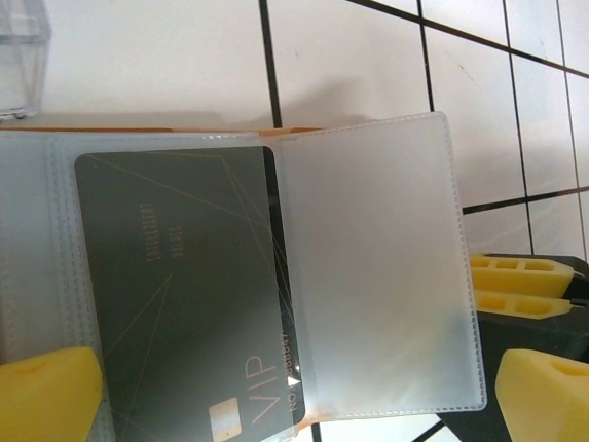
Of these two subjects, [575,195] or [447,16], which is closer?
[447,16]

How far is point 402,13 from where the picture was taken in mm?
196

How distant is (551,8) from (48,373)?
40.0cm

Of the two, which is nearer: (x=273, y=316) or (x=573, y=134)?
(x=273, y=316)

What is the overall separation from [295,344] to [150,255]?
55 millimetres

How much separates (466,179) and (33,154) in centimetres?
20.3

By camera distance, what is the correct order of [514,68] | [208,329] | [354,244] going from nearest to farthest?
1. [208,329]
2. [354,244]
3. [514,68]

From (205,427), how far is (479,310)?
92 millimetres

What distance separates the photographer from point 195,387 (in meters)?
0.106

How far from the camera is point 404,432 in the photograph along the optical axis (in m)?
0.178

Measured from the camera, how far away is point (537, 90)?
0.291 metres

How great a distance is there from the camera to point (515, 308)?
0.438ft

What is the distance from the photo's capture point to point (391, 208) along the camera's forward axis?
0.413ft

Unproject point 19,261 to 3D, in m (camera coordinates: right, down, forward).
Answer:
(-0.059, 0.009, 0.086)

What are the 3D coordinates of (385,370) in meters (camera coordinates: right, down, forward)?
(0.028, 0.047, 0.126)

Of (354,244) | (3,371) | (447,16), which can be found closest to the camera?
(3,371)

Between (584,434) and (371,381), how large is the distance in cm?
6.6

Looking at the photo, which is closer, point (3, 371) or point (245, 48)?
point (3, 371)

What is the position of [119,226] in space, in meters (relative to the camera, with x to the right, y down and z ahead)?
(-0.041, 0.001, 0.096)

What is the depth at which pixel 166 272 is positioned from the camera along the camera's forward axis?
0.101m

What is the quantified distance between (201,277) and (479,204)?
0.593ft

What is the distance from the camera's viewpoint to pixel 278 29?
0.148 metres

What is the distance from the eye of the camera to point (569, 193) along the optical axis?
319mm
